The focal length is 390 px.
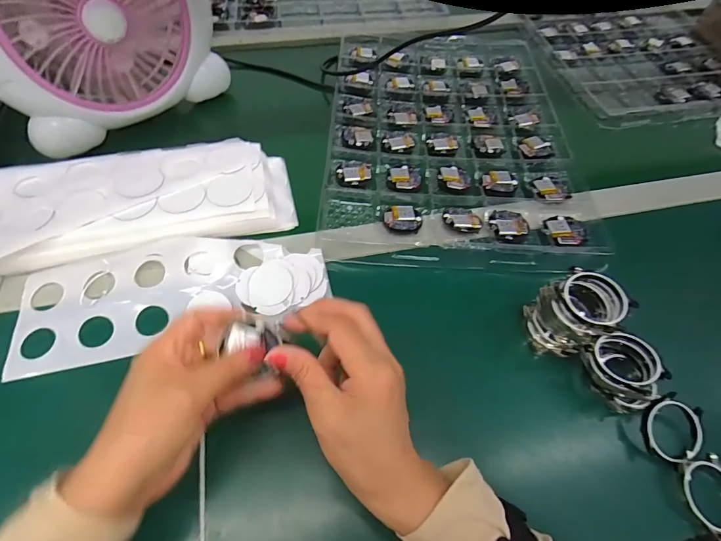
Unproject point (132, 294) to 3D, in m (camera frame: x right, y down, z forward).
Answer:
(-0.211, 0.022, 0.357)

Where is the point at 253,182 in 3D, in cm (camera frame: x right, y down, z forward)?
(-11.2, -9.2, 40.3)

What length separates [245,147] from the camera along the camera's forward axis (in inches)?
17.14

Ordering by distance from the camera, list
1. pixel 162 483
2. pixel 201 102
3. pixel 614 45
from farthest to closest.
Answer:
pixel 614 45 > pixel 201 102 > pixel 162 483

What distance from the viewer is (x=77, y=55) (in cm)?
41.2

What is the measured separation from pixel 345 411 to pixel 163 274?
0.245 meters

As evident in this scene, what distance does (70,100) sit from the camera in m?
0.431

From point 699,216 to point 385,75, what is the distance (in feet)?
1.572

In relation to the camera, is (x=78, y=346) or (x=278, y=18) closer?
(x=78, y=346)

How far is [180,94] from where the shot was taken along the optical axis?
19.82 inches

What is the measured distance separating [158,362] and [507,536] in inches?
9.04

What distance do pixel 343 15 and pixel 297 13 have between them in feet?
0.266

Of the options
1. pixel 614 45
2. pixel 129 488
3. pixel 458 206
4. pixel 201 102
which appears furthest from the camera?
pixel 614 45

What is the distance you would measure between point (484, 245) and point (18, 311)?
0.443 meters

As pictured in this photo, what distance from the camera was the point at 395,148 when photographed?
1.598 feet

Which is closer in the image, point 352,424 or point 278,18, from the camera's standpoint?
point 352,424

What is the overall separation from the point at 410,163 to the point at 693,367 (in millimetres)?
440

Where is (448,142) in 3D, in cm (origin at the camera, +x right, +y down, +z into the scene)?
(11.3, -16.5, 49.7)

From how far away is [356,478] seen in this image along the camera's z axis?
222 millimetres

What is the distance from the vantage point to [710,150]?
546mm

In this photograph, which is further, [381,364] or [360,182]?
[360,182]

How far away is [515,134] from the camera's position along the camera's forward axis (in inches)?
19.86

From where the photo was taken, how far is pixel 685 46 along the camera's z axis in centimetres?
64.4
